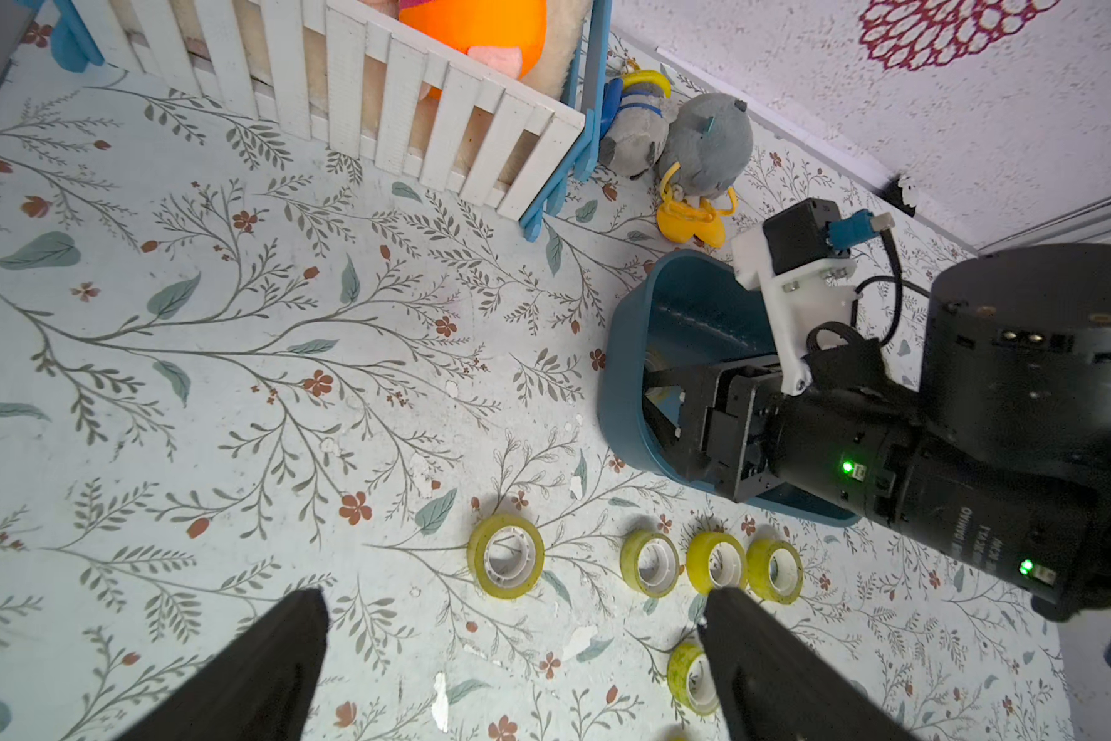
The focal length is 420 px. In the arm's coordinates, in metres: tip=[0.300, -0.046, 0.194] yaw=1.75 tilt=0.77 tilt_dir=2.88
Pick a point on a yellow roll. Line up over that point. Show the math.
Yellow roll: pixel (507, 583)
Where the gripper would land: (411, 521)
Gap right in the picture: about 0.061 m
Gap up in the picture: about -0.039 m
Picture right, in the arm's axes = (cos(yaw), sin(yaw)) = (cos(1.75), sin(1.75)) = (-0.178, 0.984)
Picture up, in the arm's axes = (-sin(yaw), cos(yaw)) = (-0.984, -0.178)
Move = gap right * picture right + gap up * picture up = 0.061 * (-0.178, 0.984) + (-0.039) * (-0.984, -0.178) = (0.028, 0.067) m
Target = tip + move = (0.300, -0.046) + (0.028, 0.067) = (0.328, 0.021) m
Distance to move = sqrt(0.028^2 + 0.067^2) = 0.073 m
Lined up to begin with (within 0.02 m)? 0.073 >= 0.02, so no
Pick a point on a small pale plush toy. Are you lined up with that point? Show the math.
Small pale plush toy: pixel (628, 150)
Where the gripper would land: (411, 521)
Gap right in the picture: about 0.164 m
Gap up in the picture: about 0.282 m
Picture right, in the arm's axes = (cos(yaw), sin(yaw)) = (cos(1.75), sin(1.75)) = (-0.178, 0.984)
Picture up, in the arm's axes = (-sin(yaw), cos(yaw)) = (-0.984, -0.178)
Move = gap right * picture right + gap up * picture up = 0.164 * (-0.178, 0.984) + 0.282 * (-0.984, -0.178) = (-0.307, 0.111) m
Target = tip + move = (0.300, -0.046) + (-0.307, 0.111) = (-0.007, 0.065) m
Distance to move = sqrt((-0.307)^2 + 0.111^2) = 0.326 m
Lined up (within 0.02 m)? 0.326 >= 0.02, so no
